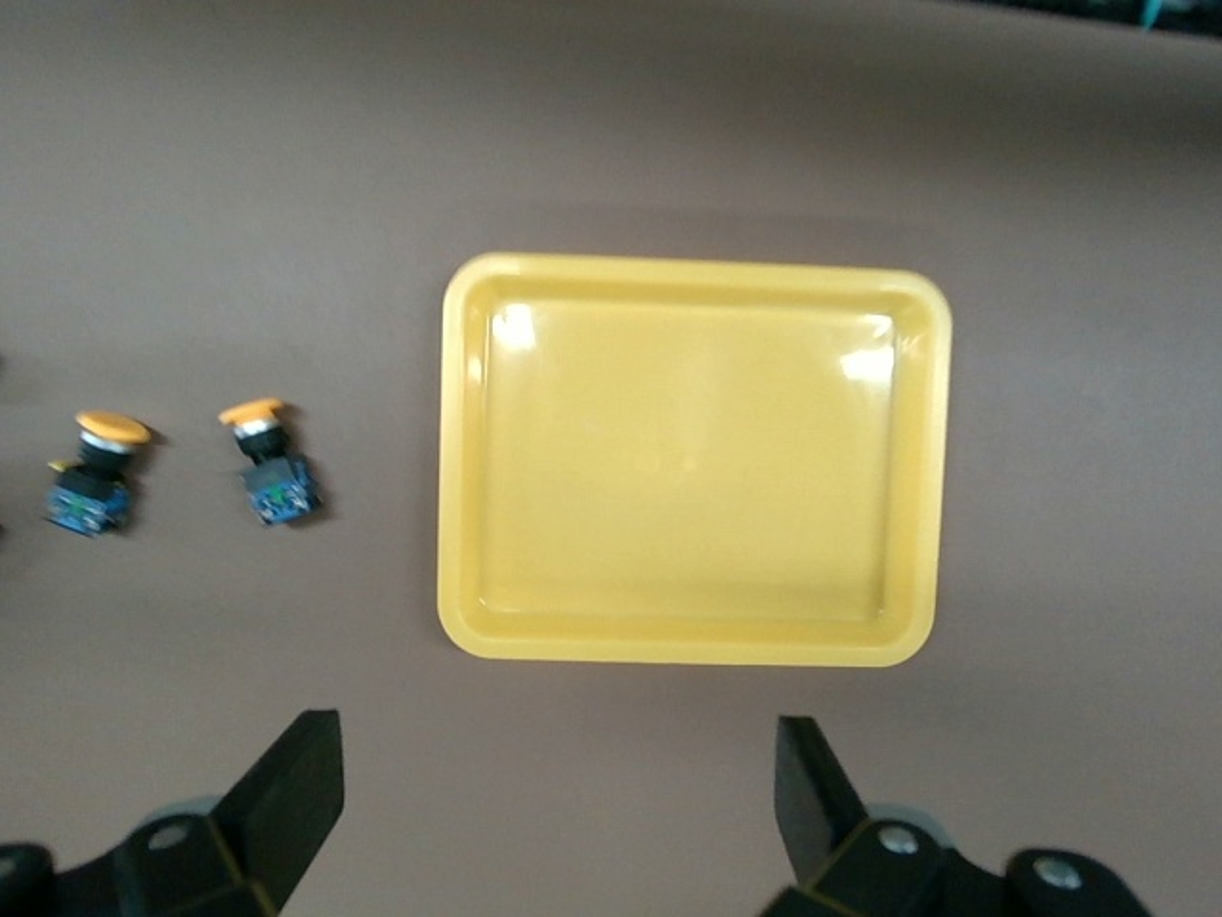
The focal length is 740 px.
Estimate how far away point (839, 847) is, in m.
0.110
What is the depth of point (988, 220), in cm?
51.1
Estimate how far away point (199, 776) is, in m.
0.520
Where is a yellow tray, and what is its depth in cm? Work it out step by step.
Pixel: (694, 447)
Edge pixels: (442, 454), (942, 469)
Apparent span = √((942 − 442)² + (469 − 454)²) = 500 px
Real span ≈ 33.5 cm
Depth = focal length × real span / apparent span = 740 × 33.5 / 500 = 49.6 cm
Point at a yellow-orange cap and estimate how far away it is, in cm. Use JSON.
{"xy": [111, 428], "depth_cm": 47.8}
